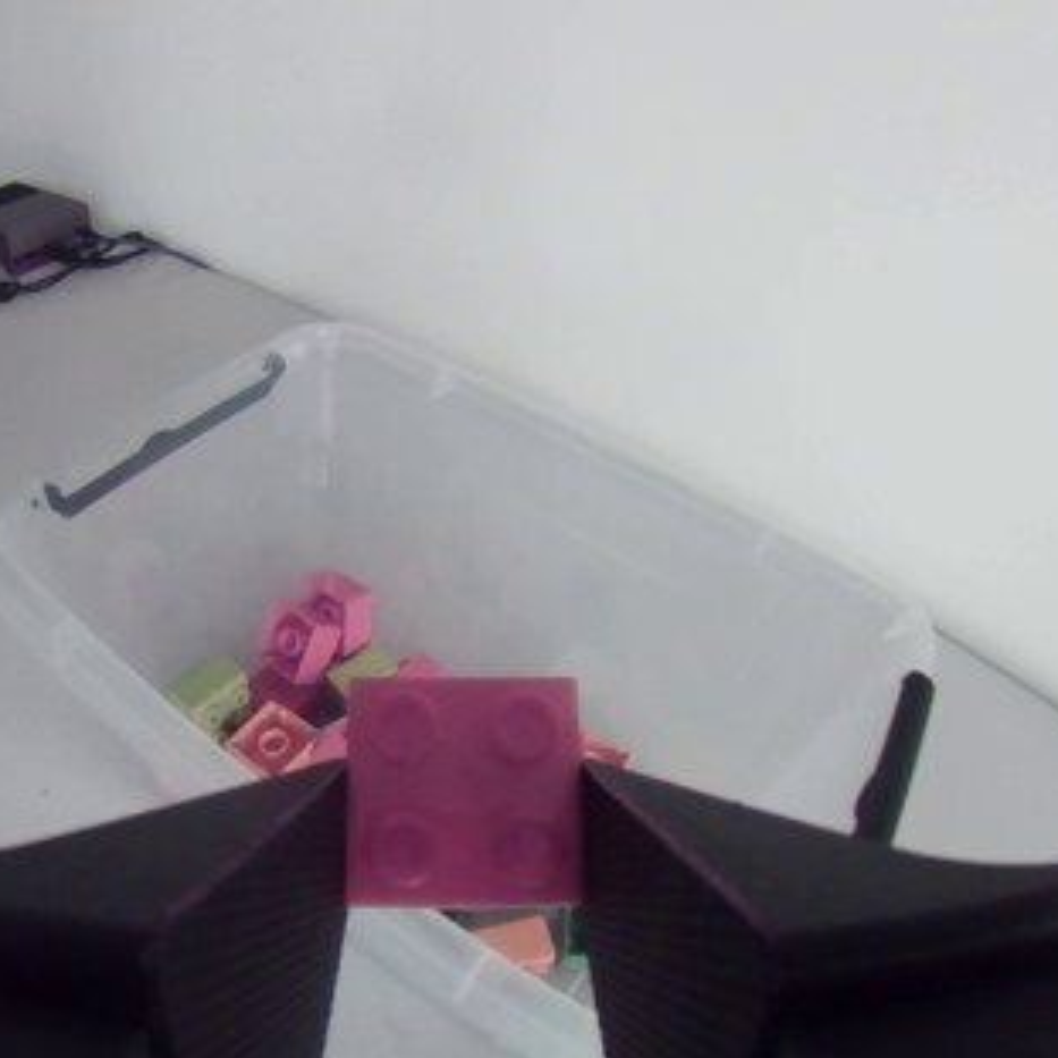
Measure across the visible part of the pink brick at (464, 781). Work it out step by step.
Actual span ≈ 3.0 cm
Edge pixels: (464, 678), (464, 906)
Span in pixels = 906 − 678 = 228 px
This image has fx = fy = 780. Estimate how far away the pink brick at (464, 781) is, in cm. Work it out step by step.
Depth = focal length × actual span ÷ span in pixels = 780 × 3.0 ÷ 228 = 10.3 cm
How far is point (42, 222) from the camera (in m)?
0.73
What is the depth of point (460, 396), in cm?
29.6
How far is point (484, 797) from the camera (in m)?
0.10
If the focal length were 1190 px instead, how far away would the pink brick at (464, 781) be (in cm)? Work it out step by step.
Depth = focal length × actual span ÷ span in pixels = 1190 × 3.0 ÷ 228 = 15.7 cm
